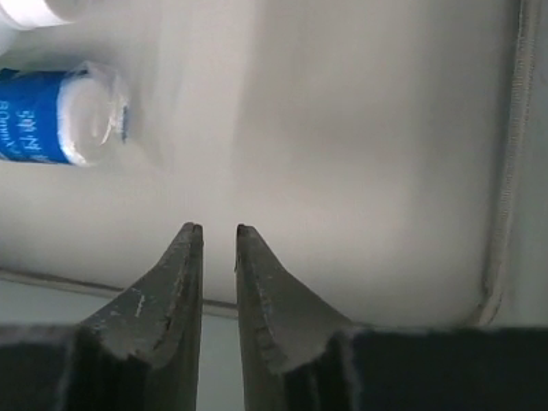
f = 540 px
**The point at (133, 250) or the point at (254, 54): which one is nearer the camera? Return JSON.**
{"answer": "point at (254, 54)"}

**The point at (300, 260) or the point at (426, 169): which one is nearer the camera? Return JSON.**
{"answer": "point at (426, 169)"}

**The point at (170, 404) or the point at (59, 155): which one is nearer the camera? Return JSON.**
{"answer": "point at (170, 404)"}

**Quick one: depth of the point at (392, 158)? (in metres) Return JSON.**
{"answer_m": 0.172}

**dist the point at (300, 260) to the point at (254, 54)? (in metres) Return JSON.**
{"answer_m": 0.077}

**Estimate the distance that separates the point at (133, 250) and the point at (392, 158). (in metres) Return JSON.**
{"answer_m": 0.113}

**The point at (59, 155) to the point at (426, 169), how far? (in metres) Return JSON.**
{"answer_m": 0.121}

